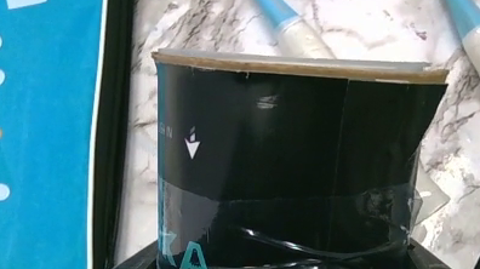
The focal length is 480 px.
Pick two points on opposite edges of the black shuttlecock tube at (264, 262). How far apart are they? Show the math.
Actual size ≈ 6.0 cm
Endpoints: (158, 262), (405, 262)
Size in the image = 405 - 158 = 247 px
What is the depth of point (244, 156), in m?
0.095
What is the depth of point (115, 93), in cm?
30.2
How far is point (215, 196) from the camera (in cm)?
9.9
